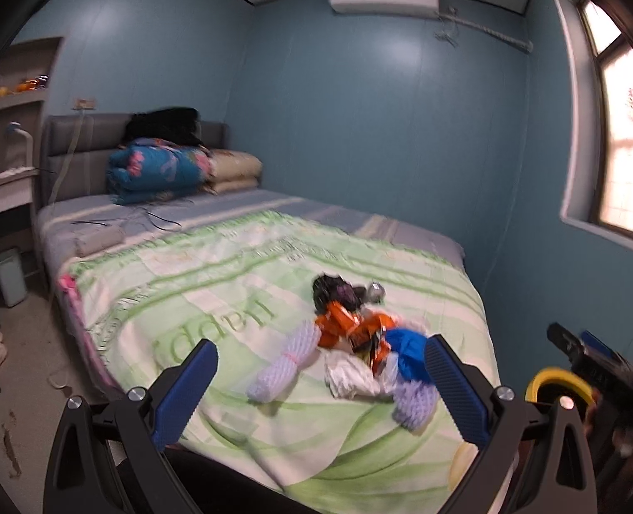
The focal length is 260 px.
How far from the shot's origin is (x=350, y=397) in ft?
0.97

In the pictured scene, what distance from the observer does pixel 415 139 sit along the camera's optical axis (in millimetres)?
1630

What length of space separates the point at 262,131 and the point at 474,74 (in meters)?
1.90

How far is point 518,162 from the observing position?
4.291 feet

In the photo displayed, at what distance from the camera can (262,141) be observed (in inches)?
86.05

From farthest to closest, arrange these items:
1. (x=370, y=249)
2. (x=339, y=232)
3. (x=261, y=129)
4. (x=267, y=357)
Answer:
(x=261, y=129)
(x=339, y=232)
(x=370, y=249)
(x=267, y=357)

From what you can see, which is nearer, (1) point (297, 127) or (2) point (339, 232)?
(2) point (339, 232)

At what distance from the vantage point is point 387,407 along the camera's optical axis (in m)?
0.28

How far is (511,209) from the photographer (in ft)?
4.62

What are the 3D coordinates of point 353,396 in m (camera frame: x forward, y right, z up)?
(0.295, 0.048, -0.181)

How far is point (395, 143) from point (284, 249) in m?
1.39

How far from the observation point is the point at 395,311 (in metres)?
0.55

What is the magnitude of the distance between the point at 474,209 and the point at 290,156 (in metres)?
1.55

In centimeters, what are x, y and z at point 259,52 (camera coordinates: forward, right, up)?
(193.8, -57.8, 208.5)

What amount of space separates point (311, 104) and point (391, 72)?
2.373 ft

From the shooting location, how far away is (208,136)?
214.3 centimetres

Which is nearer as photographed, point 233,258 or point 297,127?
point 233,258

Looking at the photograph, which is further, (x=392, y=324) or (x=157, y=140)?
(x=157, y=140)

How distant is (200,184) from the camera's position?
5.345 feet

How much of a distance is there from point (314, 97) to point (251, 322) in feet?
6.71

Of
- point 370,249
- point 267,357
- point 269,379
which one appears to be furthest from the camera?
point 370,249

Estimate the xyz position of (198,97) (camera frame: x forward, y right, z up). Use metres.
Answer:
(1.936, -1.139, 1.556)

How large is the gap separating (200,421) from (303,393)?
142mm
